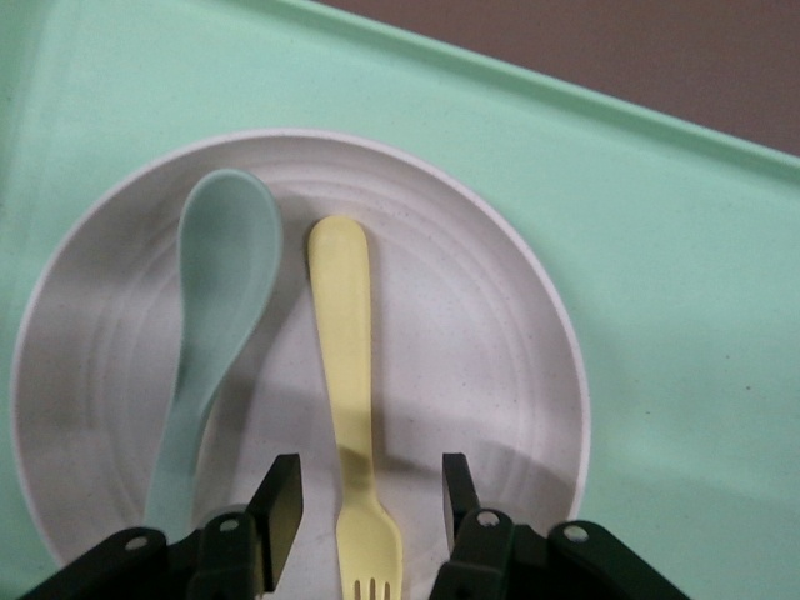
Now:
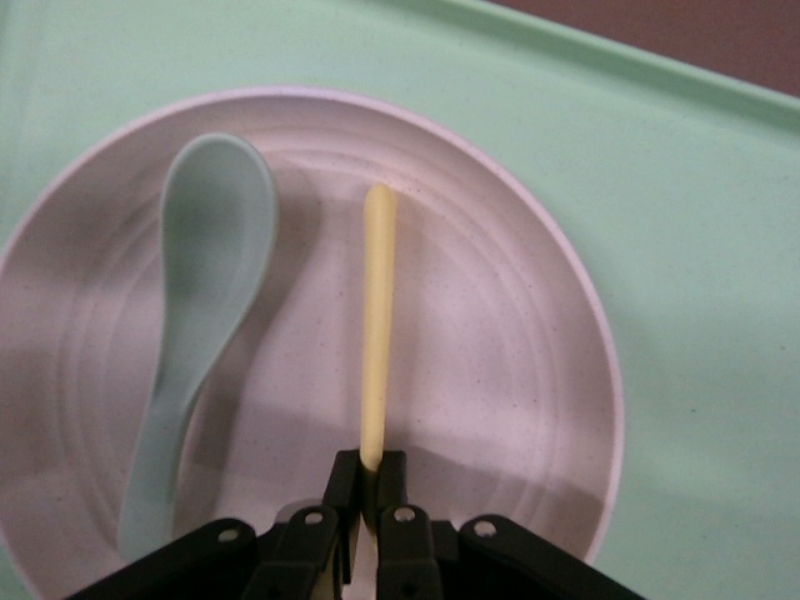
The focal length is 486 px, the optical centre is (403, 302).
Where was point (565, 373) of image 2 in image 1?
[540, 376]
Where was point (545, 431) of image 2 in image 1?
[524, 429]
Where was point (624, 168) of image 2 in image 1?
[591, 191]
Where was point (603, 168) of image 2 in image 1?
[572, 192]
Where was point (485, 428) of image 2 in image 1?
[470, 426]
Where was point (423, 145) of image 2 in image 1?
[410, 176]
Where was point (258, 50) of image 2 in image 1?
[262, 89]
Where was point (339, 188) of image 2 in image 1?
[336, 212]
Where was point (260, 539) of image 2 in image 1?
on the gripper
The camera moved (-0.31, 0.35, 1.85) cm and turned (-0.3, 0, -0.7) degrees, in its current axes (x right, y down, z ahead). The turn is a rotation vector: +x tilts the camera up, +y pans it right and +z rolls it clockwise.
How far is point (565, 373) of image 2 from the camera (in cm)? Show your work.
Match in image 1: (540, 376)
Lens distortion: small
With the camera's turn undone = (540, 376) rotated by (0.3, 0, 0.7) degrees = (539, 375)
Disparity in x = 539 - 565 = -26 px
Pixels from centre = 539 - 403 = 136 px
Depth = (focal length × move right - pixels from centre × move ahead) / disparity = (486 × (-0.31) - 136 × 1.85) / (-26) = (-150.66 - 251.6) / (-26) = -402.26 / (-26) = 15.5 cm
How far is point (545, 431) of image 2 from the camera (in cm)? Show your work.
Match in image 1: (524, 429)
Lens distortion: small
With the camera's turn undone = (524, 429) rotated by (0.3, 0, 0.7) degrees = (522, 428)
Disparity in x = 522 - 545 = -23 px
Pixels from centre = 522 - 403 = 119 px
Depth = (focal length × move right - pixels from centre × move ahead) / disparity = (486 × (-0.31) - 119 × 1.85) / (-23) = (-150.66 - 220.15) / (-23) = -370.81 / (-23) = 16.1 cm
